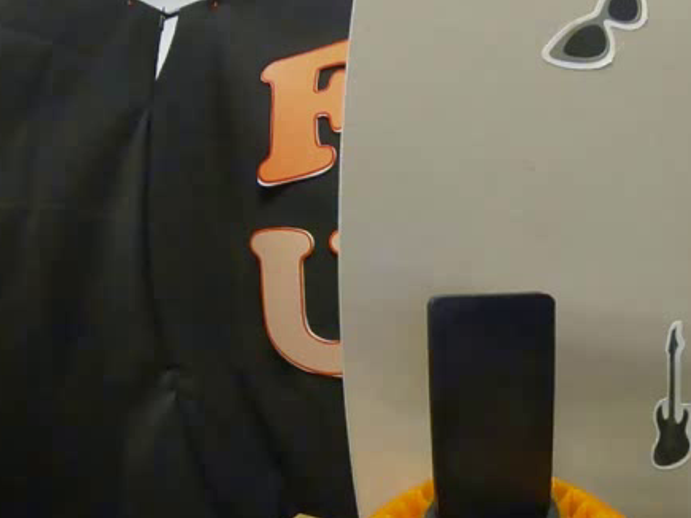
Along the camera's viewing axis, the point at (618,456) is 14 cm out.
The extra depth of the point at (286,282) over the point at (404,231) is 84 cm.
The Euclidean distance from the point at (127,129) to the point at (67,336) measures 52 cm.
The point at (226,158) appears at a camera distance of 108 cm.
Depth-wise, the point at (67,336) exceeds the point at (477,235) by 74 cm.
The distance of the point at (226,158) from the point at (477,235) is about 101 cm.
